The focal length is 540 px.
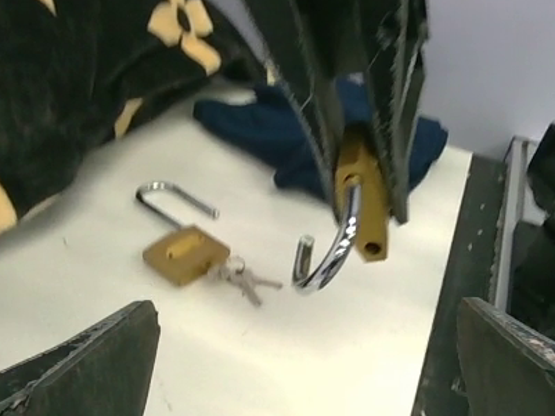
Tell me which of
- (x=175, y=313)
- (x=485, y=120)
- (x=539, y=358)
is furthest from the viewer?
(x=485, y=120)

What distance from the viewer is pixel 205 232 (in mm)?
468

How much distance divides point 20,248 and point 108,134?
0.16m

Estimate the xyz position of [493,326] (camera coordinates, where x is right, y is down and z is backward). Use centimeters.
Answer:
(4.7, 2.6, -11.4)

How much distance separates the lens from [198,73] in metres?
0.61

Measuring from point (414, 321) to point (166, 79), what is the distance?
13.83 inches

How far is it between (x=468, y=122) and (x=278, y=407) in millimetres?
520

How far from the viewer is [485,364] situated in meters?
0.12

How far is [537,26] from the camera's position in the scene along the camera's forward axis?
0.63 metres

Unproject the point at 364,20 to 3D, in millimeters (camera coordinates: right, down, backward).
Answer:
(31, -67, -194)

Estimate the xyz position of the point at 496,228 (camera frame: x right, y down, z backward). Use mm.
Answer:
(233, 22, -560)

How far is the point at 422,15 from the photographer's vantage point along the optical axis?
0.24 meters

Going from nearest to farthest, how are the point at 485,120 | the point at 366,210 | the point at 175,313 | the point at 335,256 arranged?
the point at 335,256 < the point at 366,210 < the point at 175,313 < the point at 485,120

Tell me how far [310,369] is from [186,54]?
1.262ft

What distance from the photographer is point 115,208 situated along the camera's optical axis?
0.51 meters

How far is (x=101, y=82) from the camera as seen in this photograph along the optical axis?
1.632 feet

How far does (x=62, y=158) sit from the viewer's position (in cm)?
45.5

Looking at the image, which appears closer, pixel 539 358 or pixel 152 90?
pixel 539 358

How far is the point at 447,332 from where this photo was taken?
42.7cm

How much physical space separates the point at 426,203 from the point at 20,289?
15.29 inches

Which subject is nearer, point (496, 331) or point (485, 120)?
point (496, 331)

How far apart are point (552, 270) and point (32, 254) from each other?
42.1 cm

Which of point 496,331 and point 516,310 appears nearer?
point 496,331
